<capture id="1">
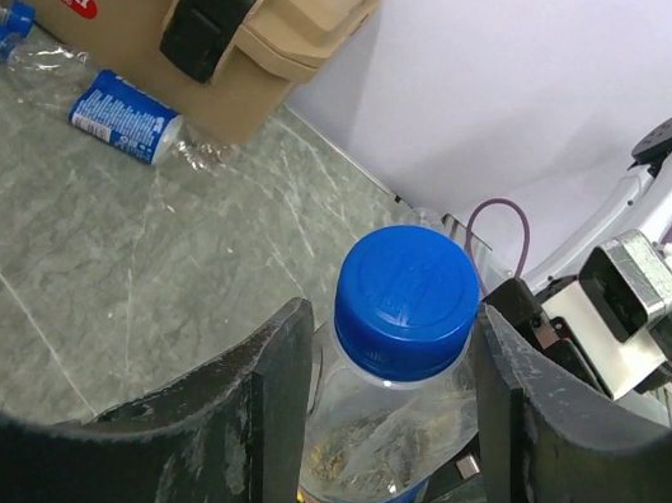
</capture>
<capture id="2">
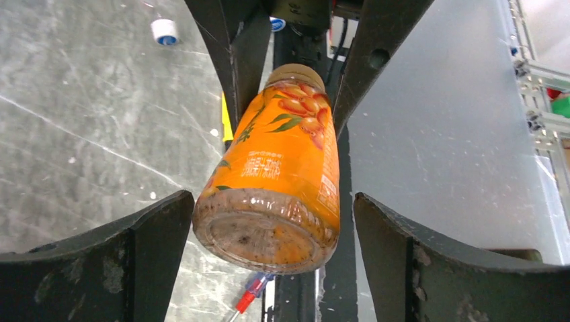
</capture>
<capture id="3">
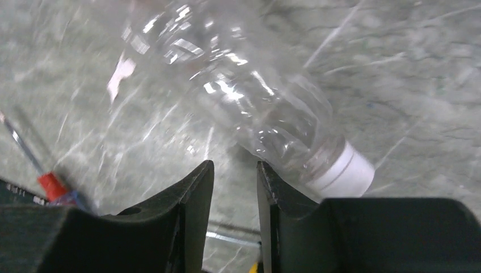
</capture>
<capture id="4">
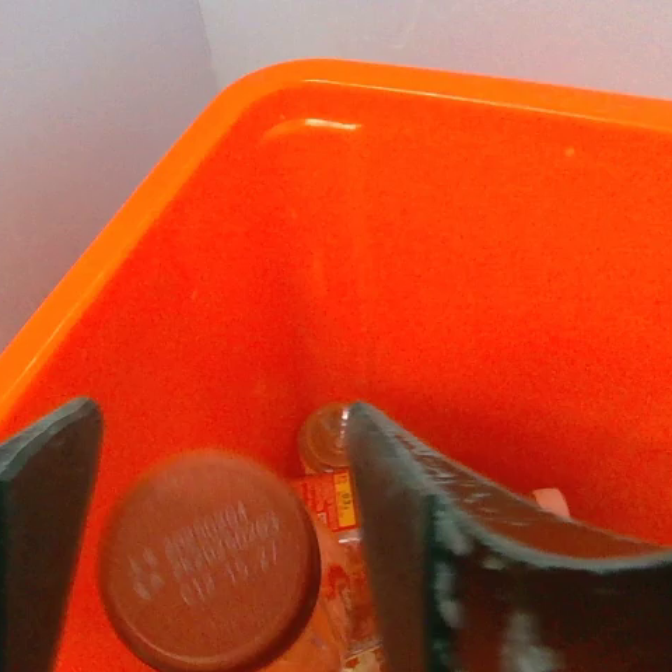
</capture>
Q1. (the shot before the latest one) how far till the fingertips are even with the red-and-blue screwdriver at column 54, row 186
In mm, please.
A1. Roughly 10 mm

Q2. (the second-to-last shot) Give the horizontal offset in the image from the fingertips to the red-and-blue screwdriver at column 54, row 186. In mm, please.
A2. 144 mm to the left

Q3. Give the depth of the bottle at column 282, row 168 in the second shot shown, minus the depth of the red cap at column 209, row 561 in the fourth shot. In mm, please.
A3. -21 mm

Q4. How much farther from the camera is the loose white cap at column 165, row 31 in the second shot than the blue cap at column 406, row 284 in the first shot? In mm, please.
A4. 255 mm

